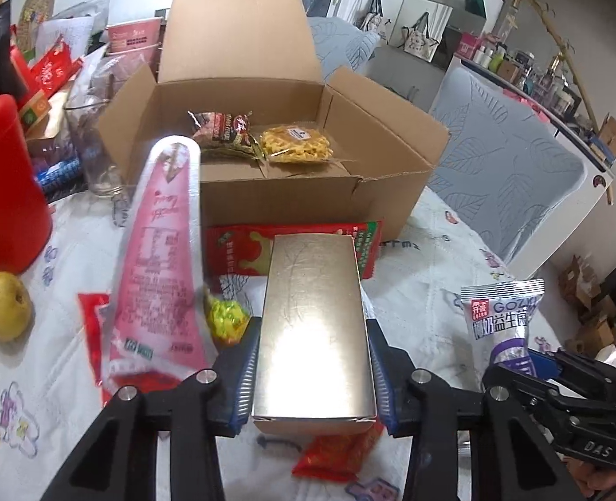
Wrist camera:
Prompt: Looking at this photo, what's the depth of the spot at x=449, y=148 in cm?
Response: 58.6 centimeters

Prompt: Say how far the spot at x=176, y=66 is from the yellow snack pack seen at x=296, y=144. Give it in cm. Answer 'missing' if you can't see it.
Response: 19.3 centimeters

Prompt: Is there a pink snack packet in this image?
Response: Yes

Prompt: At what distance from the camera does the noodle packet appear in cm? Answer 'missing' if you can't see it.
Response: 27.8 centimeters

